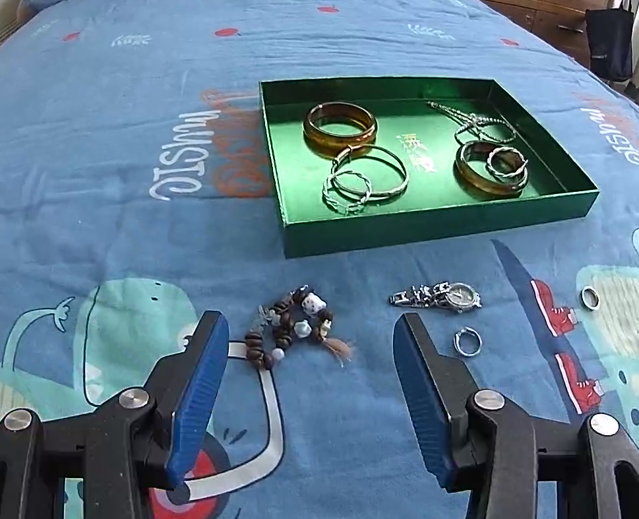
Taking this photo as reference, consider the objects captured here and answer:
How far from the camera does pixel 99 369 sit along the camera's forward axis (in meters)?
0.237

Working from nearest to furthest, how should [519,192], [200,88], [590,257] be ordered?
[590,257] < [519,192] < [200,88]

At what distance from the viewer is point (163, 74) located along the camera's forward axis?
0.492 metres

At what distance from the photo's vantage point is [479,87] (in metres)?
0.452

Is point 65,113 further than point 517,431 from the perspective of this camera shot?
Yes

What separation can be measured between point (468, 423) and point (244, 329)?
0.661ft

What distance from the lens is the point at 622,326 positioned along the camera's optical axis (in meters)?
0.266

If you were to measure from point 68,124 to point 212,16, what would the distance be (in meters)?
0.425

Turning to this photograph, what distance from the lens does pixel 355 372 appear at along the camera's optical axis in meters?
0.249

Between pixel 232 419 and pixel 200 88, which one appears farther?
pixel 200 88

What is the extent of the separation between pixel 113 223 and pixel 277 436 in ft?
0.710

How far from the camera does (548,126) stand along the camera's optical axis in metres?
0.449

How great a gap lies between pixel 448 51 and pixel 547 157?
0.331 metres

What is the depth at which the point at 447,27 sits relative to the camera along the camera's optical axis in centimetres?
70.4

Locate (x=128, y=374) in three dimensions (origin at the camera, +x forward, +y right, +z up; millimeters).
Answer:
(237, -123, -78)

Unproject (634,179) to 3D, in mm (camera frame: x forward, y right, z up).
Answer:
(381, 388, 84)

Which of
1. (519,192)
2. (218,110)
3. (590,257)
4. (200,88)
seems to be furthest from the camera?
(200,88)

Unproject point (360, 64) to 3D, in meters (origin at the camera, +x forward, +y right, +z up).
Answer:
(0.526, 0.059, 0.274)

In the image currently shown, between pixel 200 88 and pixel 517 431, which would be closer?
pixel 517 431

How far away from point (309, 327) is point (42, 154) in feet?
1.200

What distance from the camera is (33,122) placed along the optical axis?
1.387ft

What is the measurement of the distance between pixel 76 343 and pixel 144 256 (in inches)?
3.37

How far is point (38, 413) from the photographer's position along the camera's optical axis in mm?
210
